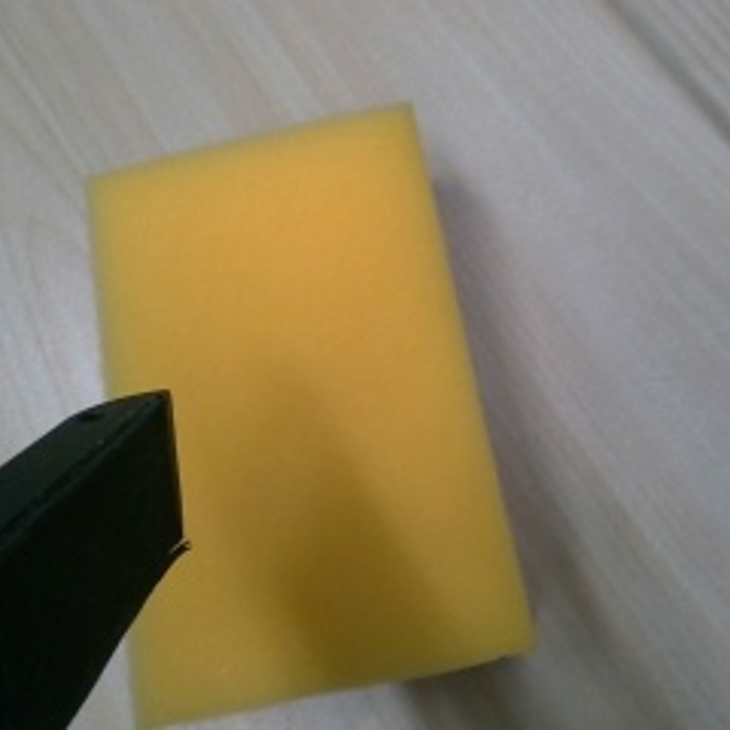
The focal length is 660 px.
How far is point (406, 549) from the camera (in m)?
0.12
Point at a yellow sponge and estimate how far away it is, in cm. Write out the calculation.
Pixel: (278, 296)
Edges: (218, 148), (338, 685)
Size in pixels = √((338 - 218)² + (685 - 148)²) = 550 px
Real size ≈ 10.5 cm
Distance from the camera = focal length × real size / size in pixels = 660 × 10.5 / 550 = 12.6 cm
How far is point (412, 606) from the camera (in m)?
0.11
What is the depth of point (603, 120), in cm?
16.4
